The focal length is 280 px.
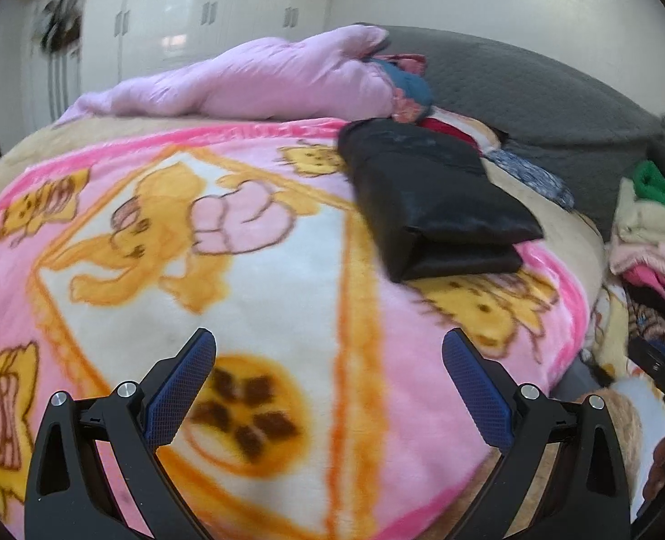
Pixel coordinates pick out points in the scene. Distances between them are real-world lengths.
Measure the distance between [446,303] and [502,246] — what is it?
132 mm

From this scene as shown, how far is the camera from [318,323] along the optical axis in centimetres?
22.3

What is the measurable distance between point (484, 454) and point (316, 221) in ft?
1.024

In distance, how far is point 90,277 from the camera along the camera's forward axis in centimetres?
20.8

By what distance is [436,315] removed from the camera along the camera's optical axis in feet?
0.804

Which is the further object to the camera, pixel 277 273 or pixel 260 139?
pixel 260 139

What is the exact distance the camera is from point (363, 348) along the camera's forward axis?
210mm

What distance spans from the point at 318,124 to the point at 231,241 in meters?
0.569

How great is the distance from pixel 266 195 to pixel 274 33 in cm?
266.8

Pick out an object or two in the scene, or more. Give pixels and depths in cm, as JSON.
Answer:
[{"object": "grey headboard cushion", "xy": [541, 94], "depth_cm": 78.4}, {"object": "black garment", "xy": [432, 203], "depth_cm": 25.6}, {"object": "pink cartoon blanket", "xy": [283, 285], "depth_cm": 25.2}, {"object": "pink quilted jacket", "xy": [255, 81], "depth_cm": 66.9}]

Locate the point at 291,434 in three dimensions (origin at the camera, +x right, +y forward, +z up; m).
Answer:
(-0.025, 0.152, -0.103)

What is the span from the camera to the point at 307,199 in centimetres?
39.2

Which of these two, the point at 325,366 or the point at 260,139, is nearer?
the point at 325,366

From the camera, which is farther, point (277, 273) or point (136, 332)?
point (277, 273)

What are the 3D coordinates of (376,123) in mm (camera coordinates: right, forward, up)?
(73, 411, 239)

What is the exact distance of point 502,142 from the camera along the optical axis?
101.2cm

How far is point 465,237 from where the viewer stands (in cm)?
26.2

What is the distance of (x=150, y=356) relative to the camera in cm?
16.9
